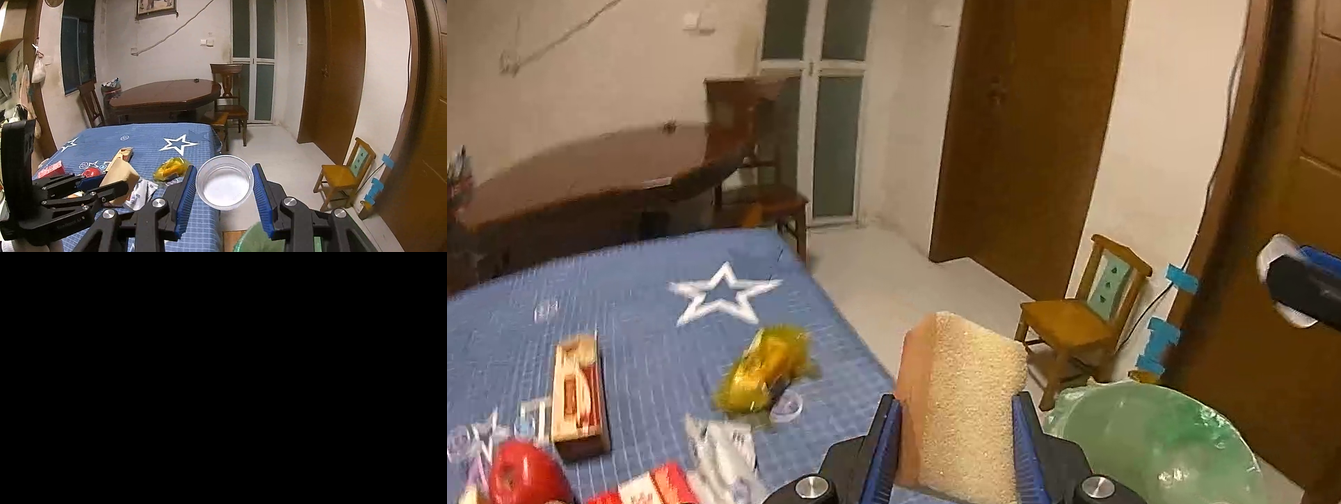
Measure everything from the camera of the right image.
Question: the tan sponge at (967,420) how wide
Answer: approx. 29 mm

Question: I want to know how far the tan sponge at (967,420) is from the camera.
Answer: approx. 104 mm

